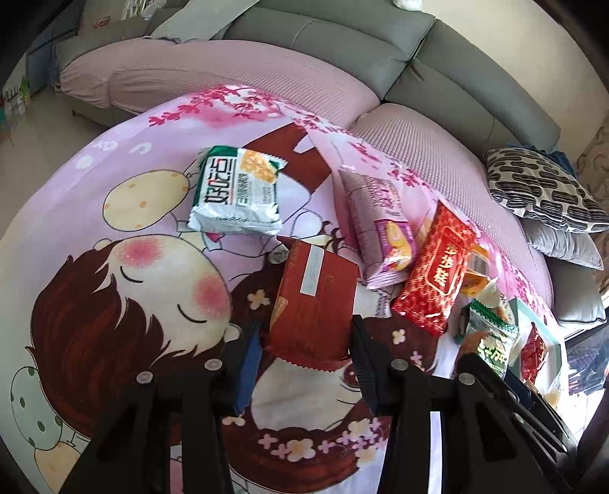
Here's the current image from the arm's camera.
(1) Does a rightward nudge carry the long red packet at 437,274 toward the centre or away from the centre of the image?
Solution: Away from the centre
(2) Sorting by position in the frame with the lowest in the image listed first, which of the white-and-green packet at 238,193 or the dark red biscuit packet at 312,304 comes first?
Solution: The dark red biscuit packet
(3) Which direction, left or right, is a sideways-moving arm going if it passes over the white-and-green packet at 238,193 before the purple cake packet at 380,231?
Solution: Right
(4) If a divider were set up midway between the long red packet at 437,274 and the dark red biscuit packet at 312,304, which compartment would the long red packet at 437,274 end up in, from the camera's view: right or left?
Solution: Right
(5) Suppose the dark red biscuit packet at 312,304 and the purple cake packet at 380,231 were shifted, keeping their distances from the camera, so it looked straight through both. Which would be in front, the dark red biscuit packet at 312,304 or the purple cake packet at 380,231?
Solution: The dark red biscuit packet
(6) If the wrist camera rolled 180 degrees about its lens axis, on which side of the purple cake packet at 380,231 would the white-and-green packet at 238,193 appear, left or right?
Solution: Right
